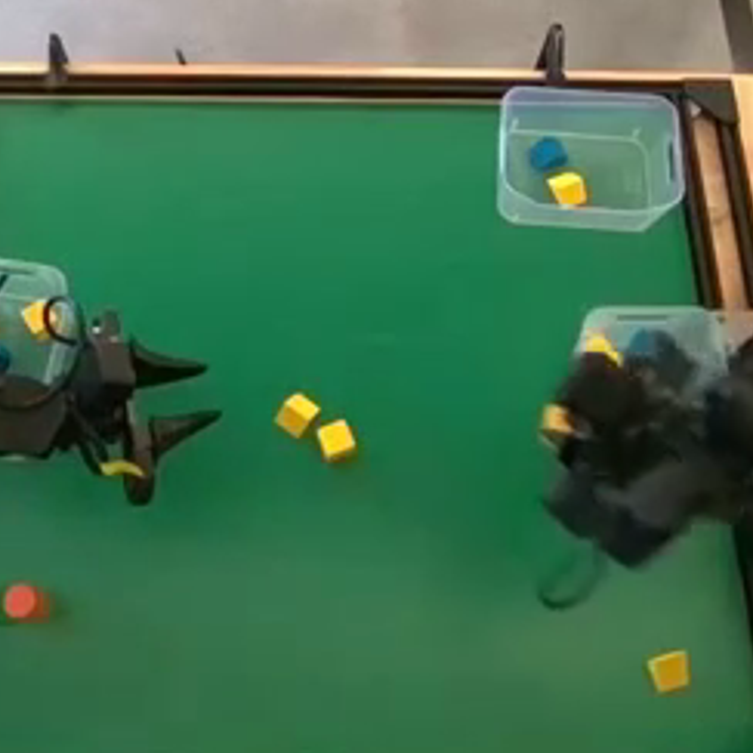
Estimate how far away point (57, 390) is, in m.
0.873
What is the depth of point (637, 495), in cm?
67.1
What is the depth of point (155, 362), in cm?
92.8
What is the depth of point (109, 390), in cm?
82.9
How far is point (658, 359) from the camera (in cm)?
81.0
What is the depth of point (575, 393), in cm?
75.8
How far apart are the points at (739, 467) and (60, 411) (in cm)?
54.6
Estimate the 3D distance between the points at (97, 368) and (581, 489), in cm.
40.9
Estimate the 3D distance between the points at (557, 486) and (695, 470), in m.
0.128
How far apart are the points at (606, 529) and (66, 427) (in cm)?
45.1
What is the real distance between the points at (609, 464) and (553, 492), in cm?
5.8
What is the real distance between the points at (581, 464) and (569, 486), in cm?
3.6
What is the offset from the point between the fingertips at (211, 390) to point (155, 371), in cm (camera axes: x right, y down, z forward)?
-5.2, -1.8, -0.5
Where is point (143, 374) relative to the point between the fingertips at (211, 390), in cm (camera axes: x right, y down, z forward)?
-6.4, -1.5, -0.4
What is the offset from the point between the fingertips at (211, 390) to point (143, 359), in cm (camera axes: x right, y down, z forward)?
-6.1, -3.2, -2.1
